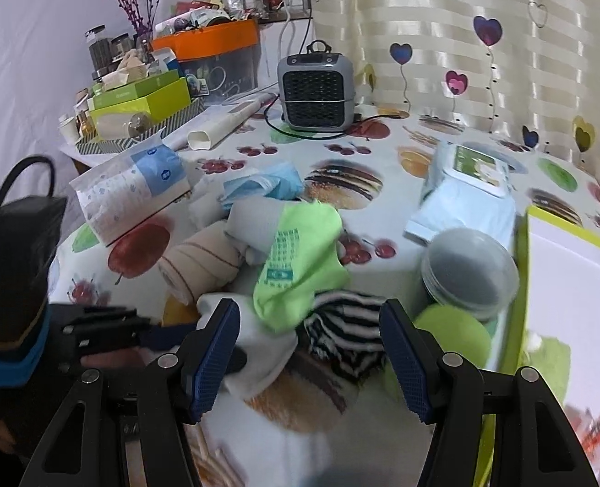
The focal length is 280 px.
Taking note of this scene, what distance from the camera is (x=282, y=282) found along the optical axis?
18.9 cm

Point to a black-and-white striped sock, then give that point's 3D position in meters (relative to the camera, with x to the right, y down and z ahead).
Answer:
(346, 329), at (0.027, 0.052, 0.162)

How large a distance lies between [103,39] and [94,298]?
1060mm

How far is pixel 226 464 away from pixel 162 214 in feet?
0.94

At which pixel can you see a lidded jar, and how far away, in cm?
(468, 278), 15.2 cm

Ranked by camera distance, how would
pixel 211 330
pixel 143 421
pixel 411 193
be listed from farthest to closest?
pixel 411 193, pixel 211 330, pixel 143 421

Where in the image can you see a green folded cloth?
(546, 360)

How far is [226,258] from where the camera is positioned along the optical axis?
0.22 meters

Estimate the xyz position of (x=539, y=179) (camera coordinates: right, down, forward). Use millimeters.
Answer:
(381, -98, 318)

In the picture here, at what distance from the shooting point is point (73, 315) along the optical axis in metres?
0.14

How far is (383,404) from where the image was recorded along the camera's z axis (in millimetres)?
158

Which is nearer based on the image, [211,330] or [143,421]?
[143,421]

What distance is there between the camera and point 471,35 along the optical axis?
36.0 cm

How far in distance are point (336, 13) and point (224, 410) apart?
0.65m

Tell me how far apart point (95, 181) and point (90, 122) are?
562 mm

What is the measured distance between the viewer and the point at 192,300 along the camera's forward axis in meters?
0.20

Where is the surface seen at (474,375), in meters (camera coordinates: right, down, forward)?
(0.051, 0.039, 0.065)

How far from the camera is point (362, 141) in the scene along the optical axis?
1.351 ft

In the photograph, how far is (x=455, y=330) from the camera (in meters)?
0.13

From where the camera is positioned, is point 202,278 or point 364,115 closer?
point 202,278
